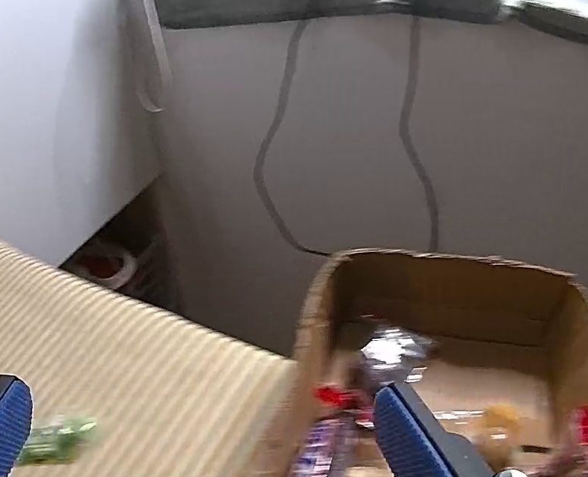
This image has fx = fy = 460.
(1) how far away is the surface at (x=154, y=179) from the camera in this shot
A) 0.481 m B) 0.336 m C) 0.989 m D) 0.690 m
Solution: D)
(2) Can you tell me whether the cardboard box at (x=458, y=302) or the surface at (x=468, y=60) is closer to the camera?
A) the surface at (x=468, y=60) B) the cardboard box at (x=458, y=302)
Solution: B)
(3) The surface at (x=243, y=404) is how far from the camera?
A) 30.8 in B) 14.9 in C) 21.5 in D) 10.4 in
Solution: D)
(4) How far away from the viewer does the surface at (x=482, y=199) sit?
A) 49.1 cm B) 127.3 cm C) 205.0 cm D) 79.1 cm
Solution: A)
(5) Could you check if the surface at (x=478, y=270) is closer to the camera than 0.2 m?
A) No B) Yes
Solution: A)
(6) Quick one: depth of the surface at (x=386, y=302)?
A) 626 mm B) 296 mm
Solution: B)
